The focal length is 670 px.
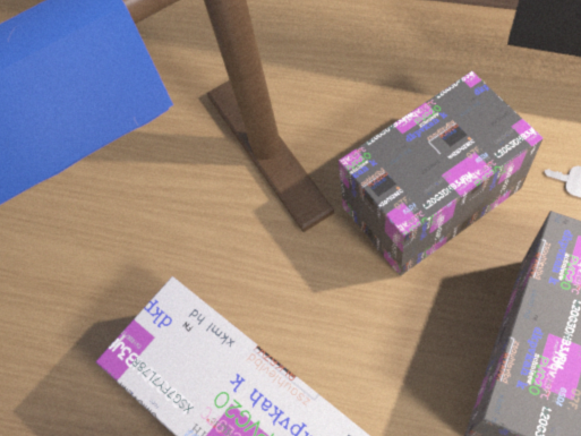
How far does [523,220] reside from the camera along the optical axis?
1.722ft

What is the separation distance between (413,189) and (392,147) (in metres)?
0.036

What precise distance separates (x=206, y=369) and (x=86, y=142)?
6.36 inches

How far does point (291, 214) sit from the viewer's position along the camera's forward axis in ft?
1.776

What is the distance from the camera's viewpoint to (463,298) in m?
0.505

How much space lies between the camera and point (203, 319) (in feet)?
1.476

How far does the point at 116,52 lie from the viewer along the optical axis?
1.209 ft

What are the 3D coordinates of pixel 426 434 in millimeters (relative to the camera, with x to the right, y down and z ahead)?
(94, 149, 469)

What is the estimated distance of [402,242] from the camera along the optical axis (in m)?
0.457

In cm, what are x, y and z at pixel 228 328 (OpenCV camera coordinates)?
(-4.1, 7.3, 44.5)

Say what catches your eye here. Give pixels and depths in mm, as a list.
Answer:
- key [580, 182]: 528 mm
- box [250, 417]: 421 mm

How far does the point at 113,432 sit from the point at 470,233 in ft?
0.999

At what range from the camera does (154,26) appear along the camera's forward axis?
648 mm

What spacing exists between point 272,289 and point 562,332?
0.217m

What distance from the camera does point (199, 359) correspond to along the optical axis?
43.9 centimetres
